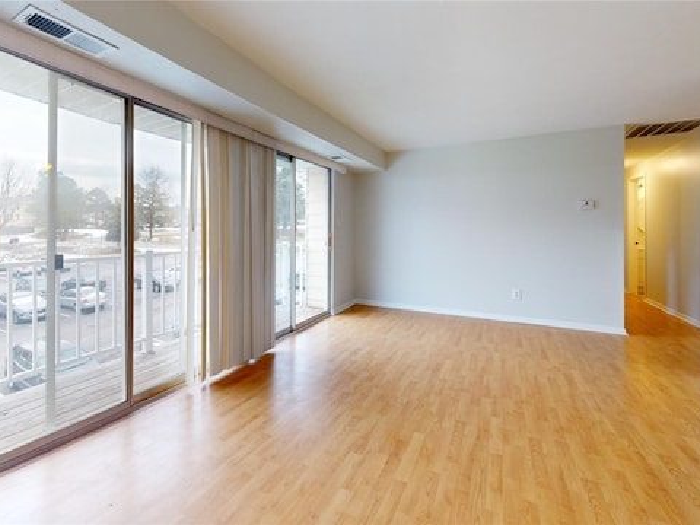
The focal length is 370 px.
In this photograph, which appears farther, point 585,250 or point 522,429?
point 585,250

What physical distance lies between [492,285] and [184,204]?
13.9ft

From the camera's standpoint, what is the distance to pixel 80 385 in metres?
2.53

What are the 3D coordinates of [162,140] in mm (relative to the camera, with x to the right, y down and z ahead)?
(-1493, -963, 2784)

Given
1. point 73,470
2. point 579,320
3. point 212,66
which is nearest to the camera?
point 73,470

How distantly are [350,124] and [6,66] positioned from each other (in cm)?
317

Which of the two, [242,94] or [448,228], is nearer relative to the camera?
[242,94]

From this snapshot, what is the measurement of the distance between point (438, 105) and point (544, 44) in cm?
126

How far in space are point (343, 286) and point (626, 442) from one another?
4.01 meters

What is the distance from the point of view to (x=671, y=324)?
5138 millimetres

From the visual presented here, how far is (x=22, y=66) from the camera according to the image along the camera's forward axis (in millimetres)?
1872

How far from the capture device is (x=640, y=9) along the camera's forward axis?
2220mm

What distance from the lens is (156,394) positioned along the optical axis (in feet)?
8.44

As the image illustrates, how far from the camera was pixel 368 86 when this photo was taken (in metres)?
3.21

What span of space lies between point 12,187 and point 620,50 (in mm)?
3948

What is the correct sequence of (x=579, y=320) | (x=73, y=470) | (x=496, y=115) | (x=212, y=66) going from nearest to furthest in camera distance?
(x=73, y=470), (x=212, y=66), (x=496, y=115), (x=579, y=320)

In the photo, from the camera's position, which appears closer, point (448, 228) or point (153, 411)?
point (153, 411)

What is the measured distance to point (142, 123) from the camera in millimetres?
2597

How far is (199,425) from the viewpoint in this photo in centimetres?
222

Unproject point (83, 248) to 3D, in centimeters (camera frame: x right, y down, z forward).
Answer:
(-168, -9, 217)

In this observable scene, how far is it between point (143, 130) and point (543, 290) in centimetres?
494

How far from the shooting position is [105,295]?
2.73 metres

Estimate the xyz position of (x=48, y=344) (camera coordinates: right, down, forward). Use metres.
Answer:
(-1.71, 0.47, 1.94)
